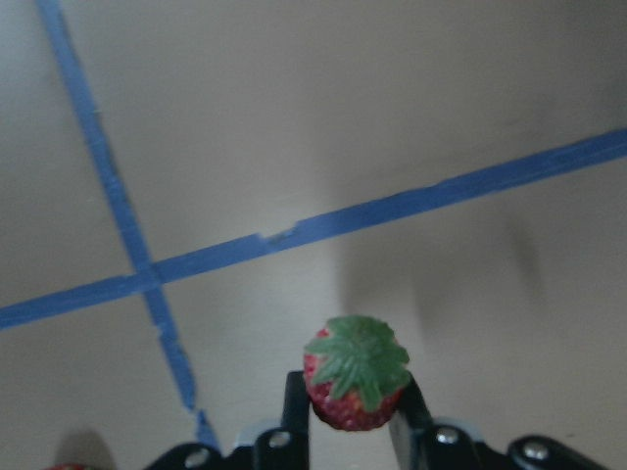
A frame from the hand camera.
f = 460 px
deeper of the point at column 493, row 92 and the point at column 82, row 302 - the point at column 82, row 302
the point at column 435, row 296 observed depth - 18.2 cm
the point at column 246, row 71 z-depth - 17.8 cm
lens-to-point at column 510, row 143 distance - 17.0 cm
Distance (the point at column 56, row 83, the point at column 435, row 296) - 18.0 cm
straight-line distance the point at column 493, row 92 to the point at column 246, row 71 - 9.4 cm
